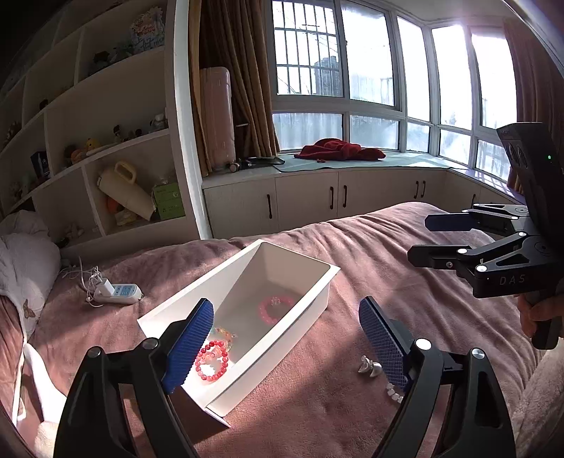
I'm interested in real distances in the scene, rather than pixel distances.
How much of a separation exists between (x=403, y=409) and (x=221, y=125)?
1.236 m

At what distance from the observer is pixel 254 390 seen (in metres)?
0.269

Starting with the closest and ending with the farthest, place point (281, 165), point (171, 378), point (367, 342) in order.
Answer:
point (171, 378)
point (367, 342)
point (281, 165)

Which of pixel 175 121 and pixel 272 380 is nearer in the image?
pixel 272 380

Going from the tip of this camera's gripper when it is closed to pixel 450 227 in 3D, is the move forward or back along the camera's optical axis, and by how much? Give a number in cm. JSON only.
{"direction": "forward", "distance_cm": 4.7}

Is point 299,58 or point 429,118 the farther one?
point 429,118

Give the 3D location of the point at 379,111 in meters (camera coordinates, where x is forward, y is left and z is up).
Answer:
(1.571, -0.871, 1.208)

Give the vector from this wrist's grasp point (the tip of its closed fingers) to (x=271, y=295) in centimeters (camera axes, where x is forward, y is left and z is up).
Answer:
(31.2, 2.6, -7.4)

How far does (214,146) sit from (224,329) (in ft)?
3.263

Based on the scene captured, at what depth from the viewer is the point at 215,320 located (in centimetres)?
38.6

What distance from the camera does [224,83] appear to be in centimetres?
89.0

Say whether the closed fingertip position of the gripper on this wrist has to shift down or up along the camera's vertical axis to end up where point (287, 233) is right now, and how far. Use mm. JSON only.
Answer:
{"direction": "up", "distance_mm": 65}

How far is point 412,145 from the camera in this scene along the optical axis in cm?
184.9

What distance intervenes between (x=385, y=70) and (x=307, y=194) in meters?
1.656

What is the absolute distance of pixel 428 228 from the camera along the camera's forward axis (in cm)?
19.6

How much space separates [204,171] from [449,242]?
108.4 cm

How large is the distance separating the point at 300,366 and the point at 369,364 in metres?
0.107

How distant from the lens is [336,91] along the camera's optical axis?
144.7cm

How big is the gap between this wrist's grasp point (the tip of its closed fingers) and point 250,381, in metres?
0.199

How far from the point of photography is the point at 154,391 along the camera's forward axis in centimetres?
5.0

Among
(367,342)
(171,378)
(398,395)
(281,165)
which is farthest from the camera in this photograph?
(281,165)

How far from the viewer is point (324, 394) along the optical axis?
0.256m

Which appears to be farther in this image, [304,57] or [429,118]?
[429,118]

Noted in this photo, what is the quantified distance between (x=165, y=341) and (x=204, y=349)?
0.296 metres

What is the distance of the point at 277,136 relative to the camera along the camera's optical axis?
1.537 meters

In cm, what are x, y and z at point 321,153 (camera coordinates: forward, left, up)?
(131.6, -24.3, 58.9)

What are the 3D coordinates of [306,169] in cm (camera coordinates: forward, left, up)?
(107.1, -11.4, 37.8)
